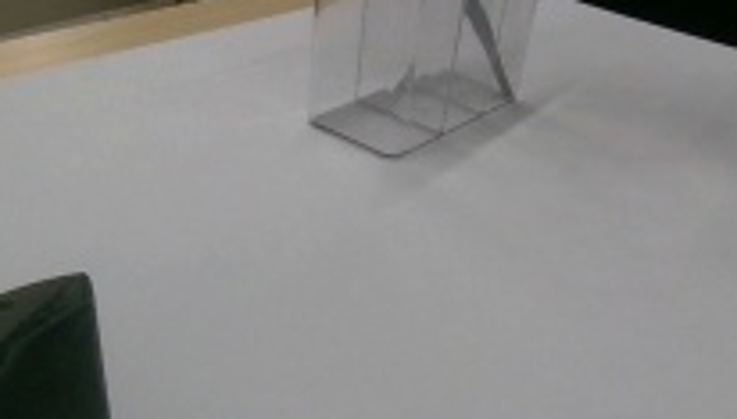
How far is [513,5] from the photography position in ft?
1.346

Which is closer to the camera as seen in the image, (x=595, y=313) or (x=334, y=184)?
(x=595, y=313)

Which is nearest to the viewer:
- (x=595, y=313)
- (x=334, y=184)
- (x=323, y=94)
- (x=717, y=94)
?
(x=595, y=313)

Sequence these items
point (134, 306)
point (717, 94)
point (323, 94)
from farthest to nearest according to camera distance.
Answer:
point (717, 94) → point (323, 94) → point (134, 306)

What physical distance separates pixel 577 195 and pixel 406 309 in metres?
0.133

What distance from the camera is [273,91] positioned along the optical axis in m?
0.438

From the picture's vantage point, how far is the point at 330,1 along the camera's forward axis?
14.62 inches

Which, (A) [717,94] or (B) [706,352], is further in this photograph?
(A) [717,94]

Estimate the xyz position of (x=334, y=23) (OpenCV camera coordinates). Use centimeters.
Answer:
(-1.6, -8.8, 37.4)

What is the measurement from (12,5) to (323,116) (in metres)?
1.468

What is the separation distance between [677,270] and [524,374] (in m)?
0.107

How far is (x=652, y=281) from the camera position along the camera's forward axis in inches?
12.41

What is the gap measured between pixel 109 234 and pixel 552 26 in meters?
0.409

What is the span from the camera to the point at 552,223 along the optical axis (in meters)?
0.347

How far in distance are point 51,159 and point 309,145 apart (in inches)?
4.63

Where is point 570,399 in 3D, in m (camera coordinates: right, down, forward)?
(0.066, 0.062, 0.249)

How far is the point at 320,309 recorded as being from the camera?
0.276 metres

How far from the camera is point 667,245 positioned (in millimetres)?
341

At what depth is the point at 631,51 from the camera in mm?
568

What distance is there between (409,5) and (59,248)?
0.586 feet

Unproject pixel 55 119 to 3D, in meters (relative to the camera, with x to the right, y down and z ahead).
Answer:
(-0.150, -0.043, 0.382)

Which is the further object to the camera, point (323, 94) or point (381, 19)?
point (323, 94)

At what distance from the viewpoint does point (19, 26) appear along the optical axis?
1.659 metres
